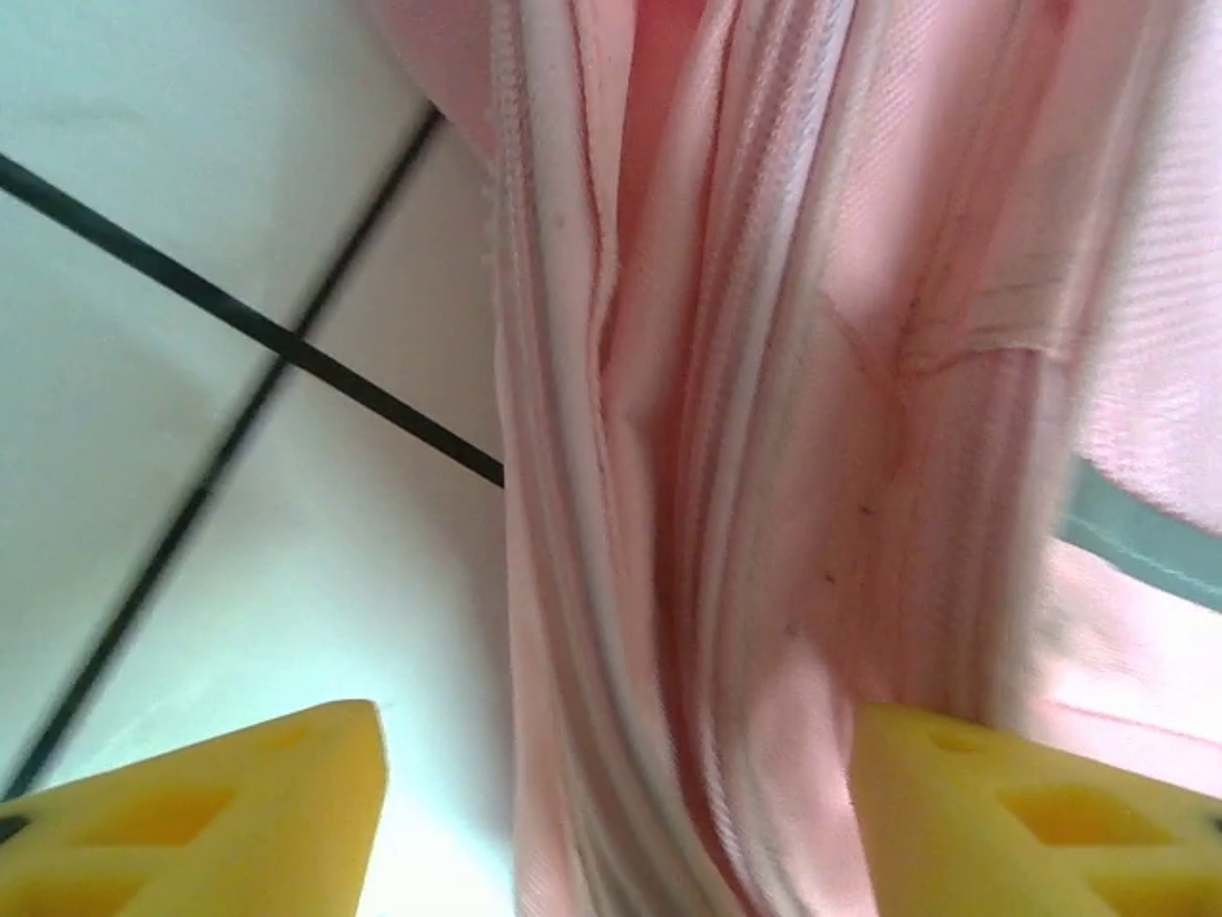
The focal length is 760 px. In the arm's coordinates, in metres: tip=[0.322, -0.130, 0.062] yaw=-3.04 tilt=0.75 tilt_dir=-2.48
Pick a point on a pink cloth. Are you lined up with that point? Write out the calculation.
Pink cloth: at (728, 564)
Going straight down, the gripper lands at: (598, 726)
Gap right in the picture ~ 0.016 m
Gap up in the picture ~ 0.020 m
Picture right, in the arm's axes = (cos(yaw), sin(yaw)) = (cos(-3.04), sin(-3.04)) = (-0.995, -0.101)
Picture up, in the arm's axes = (-sin(yaw), cos(yaw)) = (0.101, -0.995)
Move = gap right * picture right + gap up * picture up = 0.016 * (-0.995, -0.101) + 0.020 * (0.101, -0.995) = (-0.014, -0.022) m
Goal = tip + move = (0.322, -0.130) + (-0.014, -0.022) = (0.308, -0.152) m
Length of the move = sqrt((-0.014)**2 + (-0.022)**2) = 0.026 m
Lined up (within 0.02 m)? 0.026 >= 0.02, so no
